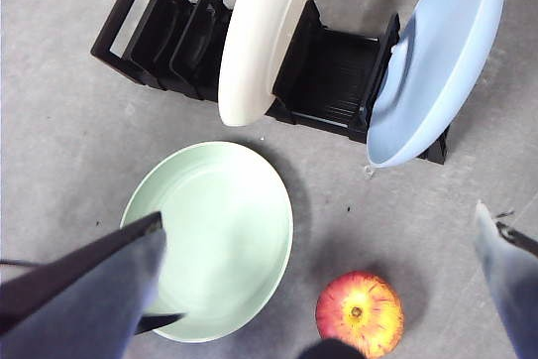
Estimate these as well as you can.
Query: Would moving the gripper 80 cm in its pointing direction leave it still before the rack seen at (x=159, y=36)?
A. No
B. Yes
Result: A
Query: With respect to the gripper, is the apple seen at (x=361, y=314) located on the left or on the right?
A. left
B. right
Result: B
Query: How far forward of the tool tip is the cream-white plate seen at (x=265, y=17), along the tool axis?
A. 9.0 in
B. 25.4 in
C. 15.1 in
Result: A
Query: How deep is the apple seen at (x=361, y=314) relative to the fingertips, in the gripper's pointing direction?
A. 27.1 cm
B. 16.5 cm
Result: B
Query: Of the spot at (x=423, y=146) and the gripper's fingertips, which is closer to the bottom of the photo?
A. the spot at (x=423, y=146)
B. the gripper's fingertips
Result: B
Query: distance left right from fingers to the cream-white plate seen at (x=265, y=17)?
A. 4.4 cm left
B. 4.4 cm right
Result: A
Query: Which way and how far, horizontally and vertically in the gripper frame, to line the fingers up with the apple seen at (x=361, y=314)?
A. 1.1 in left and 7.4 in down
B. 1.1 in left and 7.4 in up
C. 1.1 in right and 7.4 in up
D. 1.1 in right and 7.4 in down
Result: D
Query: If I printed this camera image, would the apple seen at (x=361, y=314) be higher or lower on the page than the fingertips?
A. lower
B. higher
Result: A
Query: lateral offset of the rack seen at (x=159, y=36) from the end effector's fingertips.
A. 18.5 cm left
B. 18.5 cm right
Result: A
